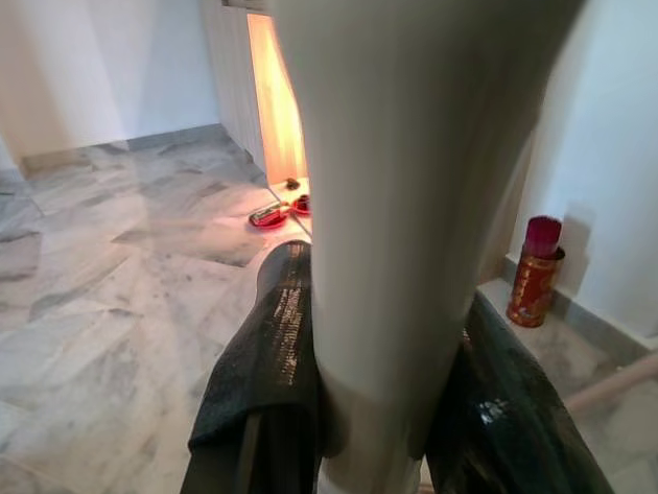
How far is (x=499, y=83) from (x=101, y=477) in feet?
3.58

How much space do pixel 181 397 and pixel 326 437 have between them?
3.542ft

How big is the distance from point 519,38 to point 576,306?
1261 mm

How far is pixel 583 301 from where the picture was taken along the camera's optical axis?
43.74 inches

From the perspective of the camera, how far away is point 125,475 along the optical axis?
885 mm

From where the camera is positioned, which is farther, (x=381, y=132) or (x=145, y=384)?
(x=145, y=384)

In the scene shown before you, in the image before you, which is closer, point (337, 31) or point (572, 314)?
point (337, 31)

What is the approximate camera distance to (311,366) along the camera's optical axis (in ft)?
0.20

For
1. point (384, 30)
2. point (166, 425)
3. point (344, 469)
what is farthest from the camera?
point (166, 425)

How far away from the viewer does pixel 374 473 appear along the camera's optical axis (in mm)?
72

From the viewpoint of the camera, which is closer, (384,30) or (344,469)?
(384,30)

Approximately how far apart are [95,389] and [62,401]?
76 millimetres

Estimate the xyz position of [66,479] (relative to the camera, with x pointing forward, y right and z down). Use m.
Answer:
(0.882, -0.549, 0.487)

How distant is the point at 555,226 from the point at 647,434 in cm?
49.2

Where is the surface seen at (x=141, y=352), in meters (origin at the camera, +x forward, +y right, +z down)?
(1.152, -0.512, 0.289)

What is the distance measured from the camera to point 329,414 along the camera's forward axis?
65 millimetres

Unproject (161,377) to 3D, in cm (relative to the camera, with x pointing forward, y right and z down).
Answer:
(107.8, -42.9, 33.4)

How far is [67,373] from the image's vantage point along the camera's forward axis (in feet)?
3.62

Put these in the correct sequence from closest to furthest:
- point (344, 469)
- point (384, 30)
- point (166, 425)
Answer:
point (384, 30)
point (344, 469)
point (166, 425)

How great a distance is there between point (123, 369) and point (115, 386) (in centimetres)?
5.6

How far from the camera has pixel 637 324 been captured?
99.1cm

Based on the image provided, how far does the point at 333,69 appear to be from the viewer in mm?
55

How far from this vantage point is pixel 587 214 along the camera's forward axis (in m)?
1.04
